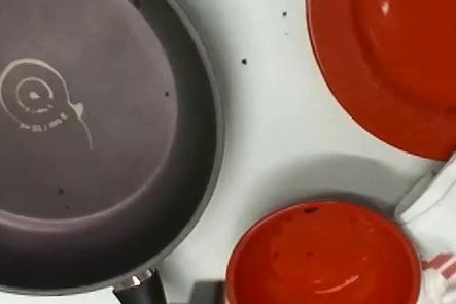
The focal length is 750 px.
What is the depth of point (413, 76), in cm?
59.8
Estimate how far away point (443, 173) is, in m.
0.59
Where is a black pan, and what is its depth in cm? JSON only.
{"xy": [10, 97], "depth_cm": 61.1}
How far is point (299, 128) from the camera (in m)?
0.62
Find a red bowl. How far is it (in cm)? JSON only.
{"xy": [325, 264], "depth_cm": 68.5}
